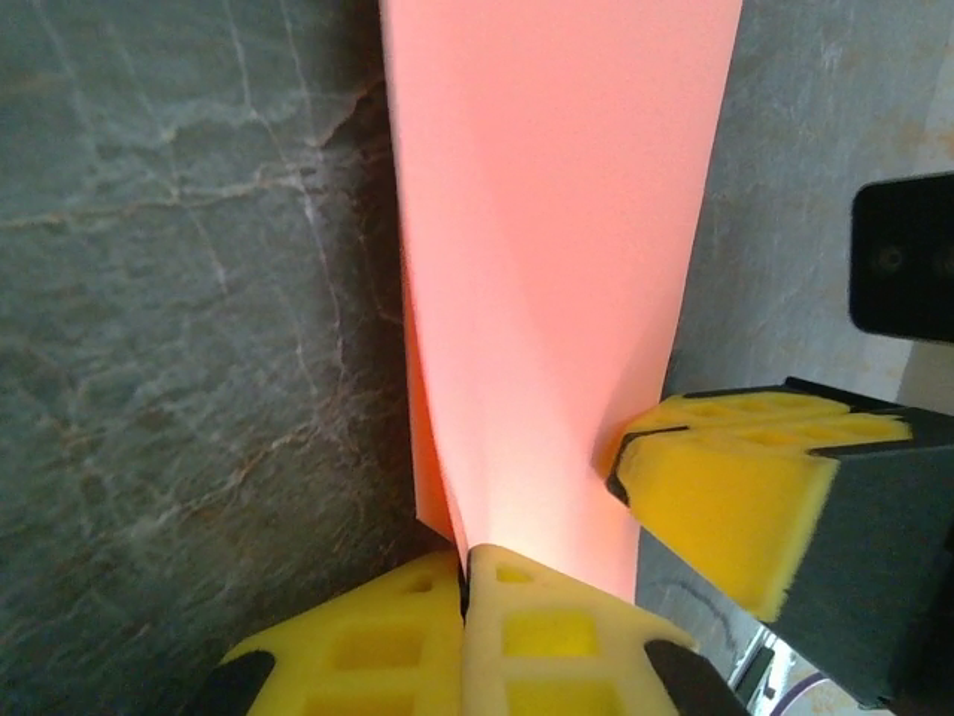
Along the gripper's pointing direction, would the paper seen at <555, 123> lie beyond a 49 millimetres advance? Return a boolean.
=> false
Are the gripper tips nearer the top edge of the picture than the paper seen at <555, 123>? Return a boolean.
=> false
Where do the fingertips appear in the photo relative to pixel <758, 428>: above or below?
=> below
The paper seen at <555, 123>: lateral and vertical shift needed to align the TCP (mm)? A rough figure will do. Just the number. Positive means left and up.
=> (-12, +65)
